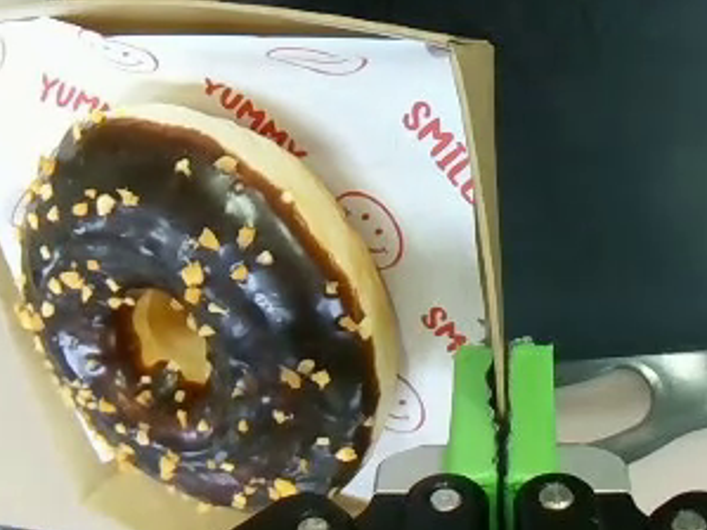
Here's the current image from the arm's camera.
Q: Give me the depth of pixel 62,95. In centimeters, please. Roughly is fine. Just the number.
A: 16
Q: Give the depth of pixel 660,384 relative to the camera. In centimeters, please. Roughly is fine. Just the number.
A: 31
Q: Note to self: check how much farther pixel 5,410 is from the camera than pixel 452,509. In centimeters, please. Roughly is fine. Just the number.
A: 33
